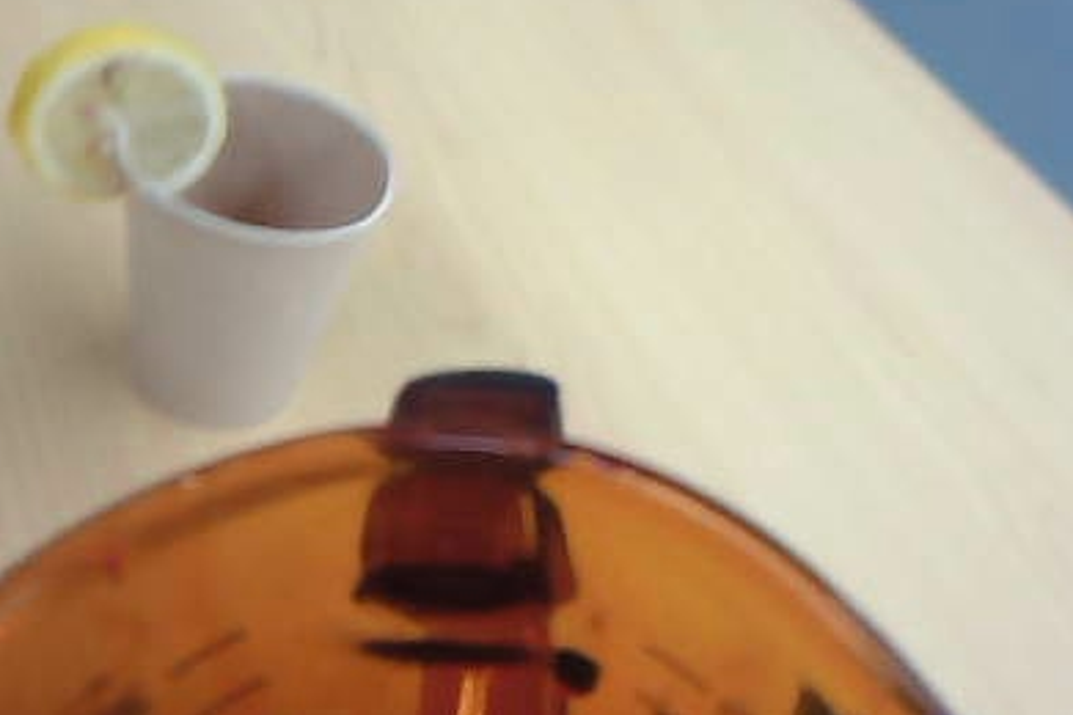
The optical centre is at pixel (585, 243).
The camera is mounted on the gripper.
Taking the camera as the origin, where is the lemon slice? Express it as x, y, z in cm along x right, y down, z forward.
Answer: (-12.6, -3.8, 34.0)
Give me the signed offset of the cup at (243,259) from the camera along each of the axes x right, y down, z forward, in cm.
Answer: (-9.1, 0.4, 33.4)
